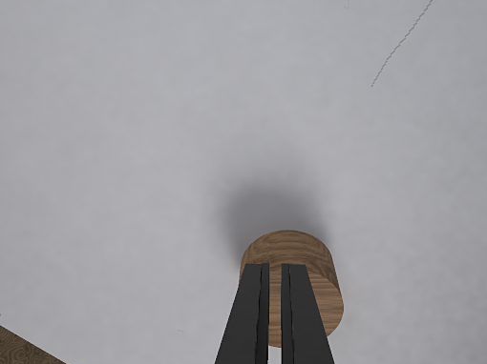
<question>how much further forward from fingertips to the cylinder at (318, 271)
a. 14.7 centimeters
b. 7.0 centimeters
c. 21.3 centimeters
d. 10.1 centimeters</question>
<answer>b.</answer>
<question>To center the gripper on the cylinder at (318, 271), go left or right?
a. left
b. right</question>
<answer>b.</answer>
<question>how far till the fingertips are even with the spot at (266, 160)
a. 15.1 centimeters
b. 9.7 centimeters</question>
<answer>b.</answer>
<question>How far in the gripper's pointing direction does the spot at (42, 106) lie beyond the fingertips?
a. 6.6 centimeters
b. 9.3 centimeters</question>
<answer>b.</answer>
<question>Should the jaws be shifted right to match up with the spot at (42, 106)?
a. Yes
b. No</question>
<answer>b.</answer>
